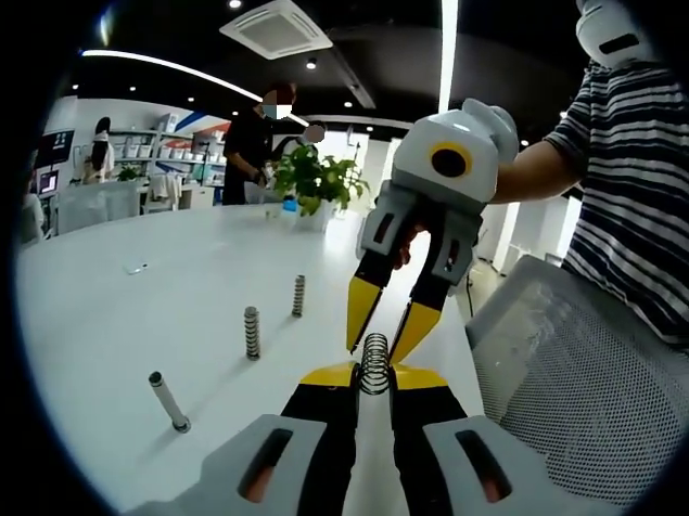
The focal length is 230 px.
what is distance of point (551, 206) to the camera
1. 5.700 m 2. 2.933 m 3. 21.529 m 4. 11.077 m
2
Quick one: point (326, 159) nearer the lens than point (241, 344)?
1. No 2. Yes
1
I'd like the distance from the camera to point (522, 280).
1. 0.155 m 2. 0.084 m 3. 0.287 m 4. 0.530 m
3
Now determine: point (508, 309) or point (187, 347), which is farther from the camera?
1. point (508, 309) 2. point (187, 347)
1
Point (372, 458) — depth?
1. 0.064 m 2. 0.124 m 3. 0.467 m 4. 0.240 m
2
